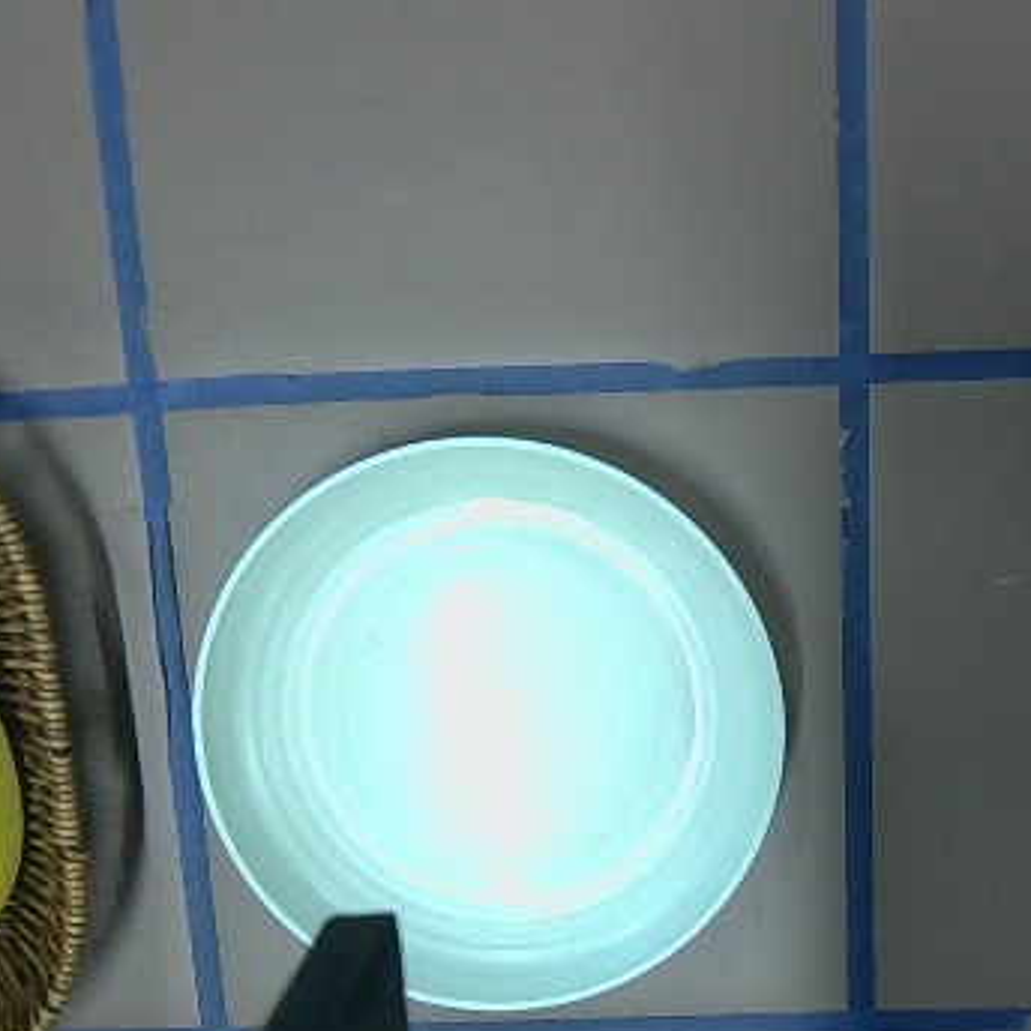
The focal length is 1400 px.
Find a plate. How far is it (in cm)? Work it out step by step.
Position in the image: (493, 690)
Edge pixels: (226, 584), (754, 855)
Span in the image = √((754 − 226)² + (855 − 584)²) = 593 px
True span ≈ 19.7 cm
Depth = focal length × true span / span in the image = 1400 × 19.7 / 593 = 46.5 cm
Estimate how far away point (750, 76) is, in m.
0.446
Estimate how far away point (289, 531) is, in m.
0.458
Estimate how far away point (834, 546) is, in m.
0.477
